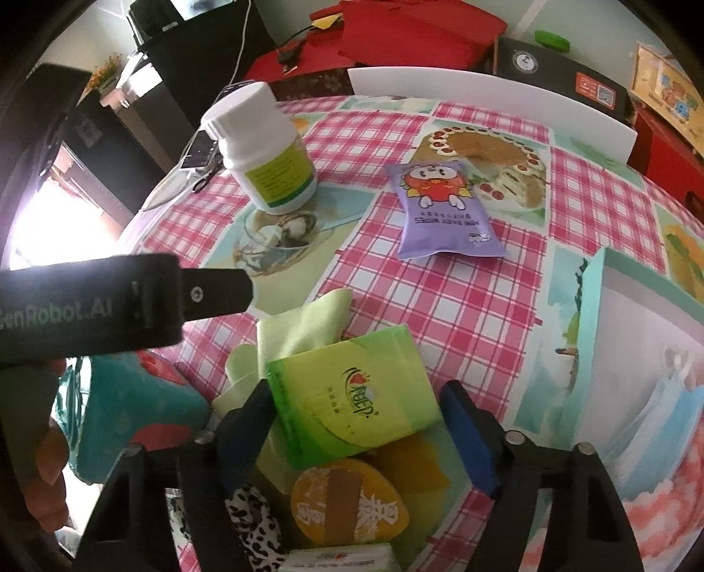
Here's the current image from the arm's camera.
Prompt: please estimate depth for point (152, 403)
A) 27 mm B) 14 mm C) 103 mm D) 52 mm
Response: C

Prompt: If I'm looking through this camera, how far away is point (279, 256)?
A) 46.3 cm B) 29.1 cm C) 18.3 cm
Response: C

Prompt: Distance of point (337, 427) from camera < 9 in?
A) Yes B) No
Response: A

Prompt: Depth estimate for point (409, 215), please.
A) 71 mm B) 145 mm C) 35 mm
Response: B

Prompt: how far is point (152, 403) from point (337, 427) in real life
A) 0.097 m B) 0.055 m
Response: A

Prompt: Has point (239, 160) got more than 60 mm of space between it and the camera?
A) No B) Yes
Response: B

